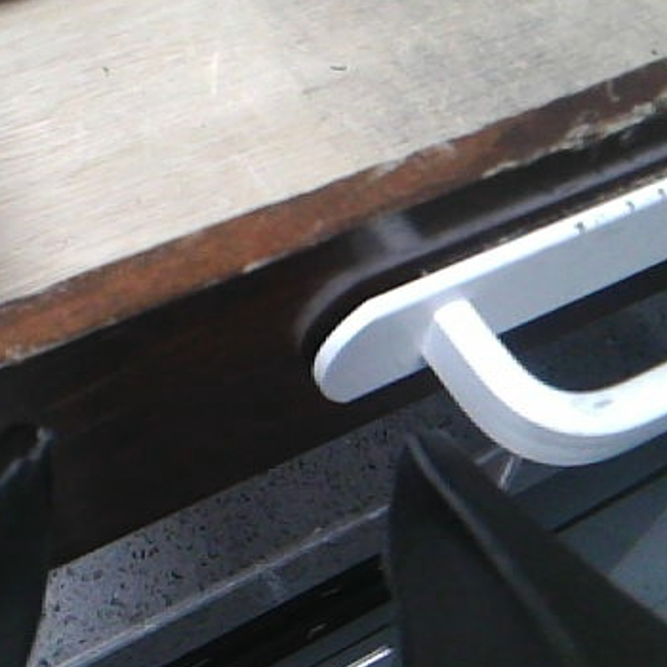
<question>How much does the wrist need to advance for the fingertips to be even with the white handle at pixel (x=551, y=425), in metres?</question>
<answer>~0.028 m</answer>
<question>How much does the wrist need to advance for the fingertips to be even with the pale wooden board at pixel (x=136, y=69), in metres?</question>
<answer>~0.168 m</answer>
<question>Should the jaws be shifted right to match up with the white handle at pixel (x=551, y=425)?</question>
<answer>yes</answer>
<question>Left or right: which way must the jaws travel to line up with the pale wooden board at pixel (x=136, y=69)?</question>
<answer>left</answer>
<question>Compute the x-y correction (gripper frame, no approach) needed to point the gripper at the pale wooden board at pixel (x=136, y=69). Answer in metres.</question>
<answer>0.022 m left; 0.020 m up</answer>
